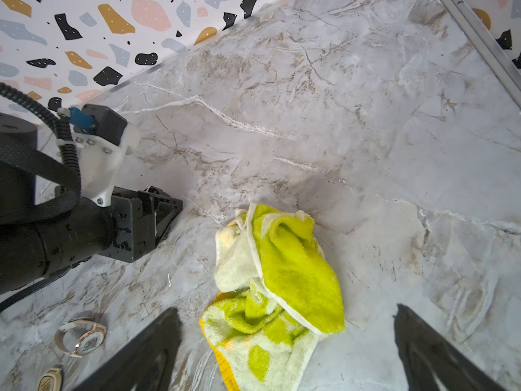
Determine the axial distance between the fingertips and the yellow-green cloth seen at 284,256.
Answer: 10.7 centimeters
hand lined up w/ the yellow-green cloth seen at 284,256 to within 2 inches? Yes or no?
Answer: no
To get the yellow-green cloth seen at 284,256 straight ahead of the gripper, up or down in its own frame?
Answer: down
